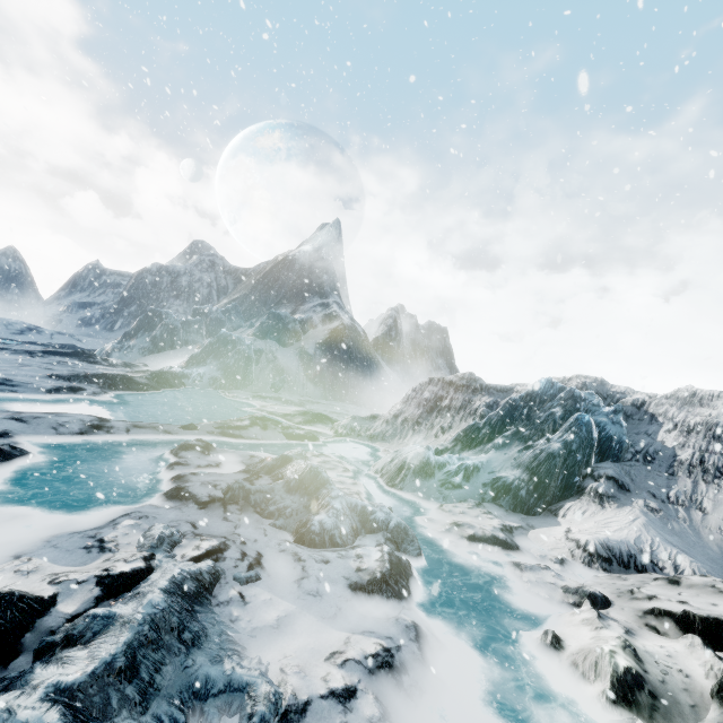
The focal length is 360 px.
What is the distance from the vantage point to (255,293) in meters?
61.2

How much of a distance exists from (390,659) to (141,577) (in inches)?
141

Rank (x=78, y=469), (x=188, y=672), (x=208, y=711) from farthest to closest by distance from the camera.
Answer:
(x=78, y=469)
(x=188, y=672)
(x=208, y=711)

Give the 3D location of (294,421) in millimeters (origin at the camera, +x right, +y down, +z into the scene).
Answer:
(-4317, 3882, 23219)

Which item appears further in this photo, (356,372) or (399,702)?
(356,372)

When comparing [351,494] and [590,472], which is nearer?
[351,494]

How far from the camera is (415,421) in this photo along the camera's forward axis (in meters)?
22.0

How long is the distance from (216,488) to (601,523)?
1105 cm

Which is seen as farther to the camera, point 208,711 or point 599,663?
point 599,663

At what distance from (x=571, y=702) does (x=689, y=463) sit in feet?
36.4

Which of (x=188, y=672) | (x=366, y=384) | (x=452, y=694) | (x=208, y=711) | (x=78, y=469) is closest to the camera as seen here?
(x=208, y=711)

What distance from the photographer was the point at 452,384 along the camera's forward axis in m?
23.0

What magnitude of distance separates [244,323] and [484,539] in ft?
176

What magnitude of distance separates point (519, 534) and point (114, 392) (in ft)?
76.0

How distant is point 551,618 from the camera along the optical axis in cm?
677

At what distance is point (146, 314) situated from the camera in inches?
1854

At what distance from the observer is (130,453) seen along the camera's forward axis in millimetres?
12078

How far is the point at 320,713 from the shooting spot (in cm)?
385

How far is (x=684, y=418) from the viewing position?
14.1 m

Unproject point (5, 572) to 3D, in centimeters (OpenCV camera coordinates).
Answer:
(-497, 294, 504)

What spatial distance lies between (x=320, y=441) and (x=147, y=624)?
48.7ft

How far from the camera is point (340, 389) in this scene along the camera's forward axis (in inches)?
1692

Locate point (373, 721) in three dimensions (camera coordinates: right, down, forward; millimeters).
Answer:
(129, 3905, 3924)
